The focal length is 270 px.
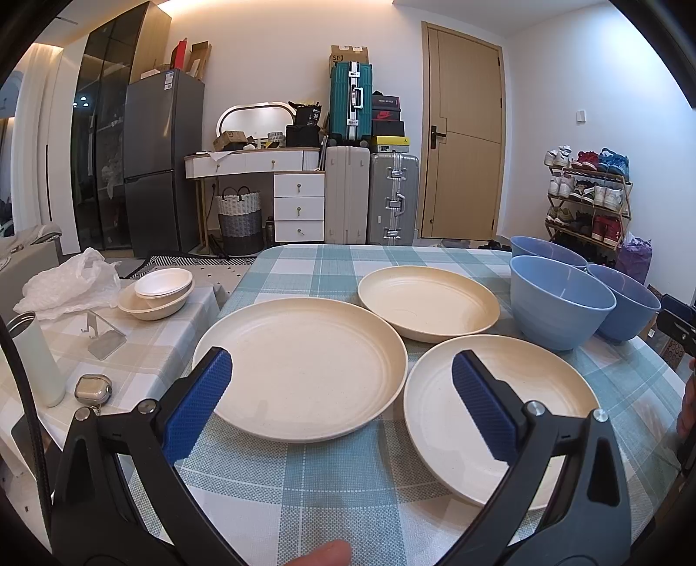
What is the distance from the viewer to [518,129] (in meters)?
1.916

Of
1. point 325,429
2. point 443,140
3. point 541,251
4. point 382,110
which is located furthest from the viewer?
point 443,140

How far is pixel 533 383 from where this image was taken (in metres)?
0.202

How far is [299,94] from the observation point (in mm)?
1797

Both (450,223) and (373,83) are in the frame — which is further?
(450,223)

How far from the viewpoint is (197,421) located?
0.070 meters

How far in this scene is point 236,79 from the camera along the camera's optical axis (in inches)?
65.73

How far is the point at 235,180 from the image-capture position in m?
1.966

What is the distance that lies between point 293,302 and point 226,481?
21.8 cm

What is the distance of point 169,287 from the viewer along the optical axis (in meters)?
0.473

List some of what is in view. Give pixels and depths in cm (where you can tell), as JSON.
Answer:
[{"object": "checked desk", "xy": [331, 279], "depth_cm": 44.8}, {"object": "big round cream plate", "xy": [300, 366], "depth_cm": 24.7}, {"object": "outer bowl", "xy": [627, 305]}, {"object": "back bowl", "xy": [546, 253]}]

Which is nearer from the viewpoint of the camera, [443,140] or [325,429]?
[325,429]

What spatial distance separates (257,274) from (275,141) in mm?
1620

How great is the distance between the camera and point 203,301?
0.517 metres

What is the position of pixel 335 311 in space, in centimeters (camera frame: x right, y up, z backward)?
(-0.7, -4.6, -31.2)

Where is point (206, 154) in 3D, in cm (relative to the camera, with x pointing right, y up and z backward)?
(-90.8, 80.3, -152.8)

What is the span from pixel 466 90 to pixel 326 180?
1.696 metres

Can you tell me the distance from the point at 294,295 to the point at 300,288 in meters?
0.024
